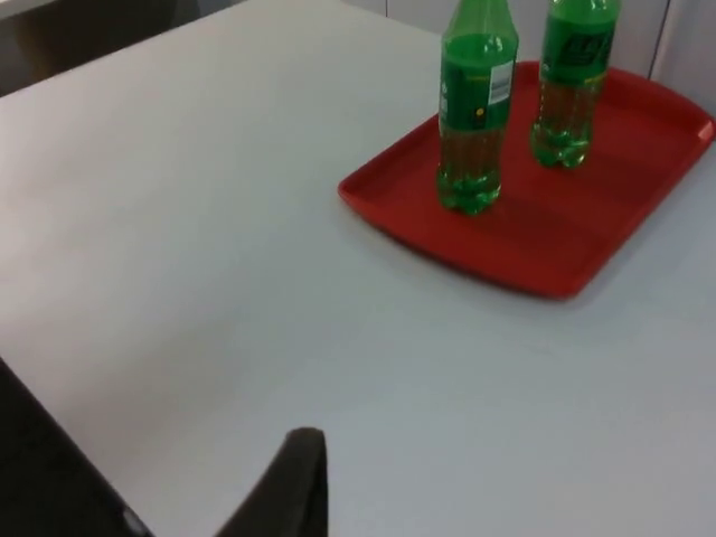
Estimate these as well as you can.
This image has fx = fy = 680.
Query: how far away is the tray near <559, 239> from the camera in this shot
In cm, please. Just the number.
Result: 61.3
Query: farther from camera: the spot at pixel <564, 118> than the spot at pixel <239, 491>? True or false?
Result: true
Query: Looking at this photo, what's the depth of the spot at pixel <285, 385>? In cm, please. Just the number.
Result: 51.3
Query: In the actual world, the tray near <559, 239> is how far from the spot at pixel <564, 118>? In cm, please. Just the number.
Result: 12.8
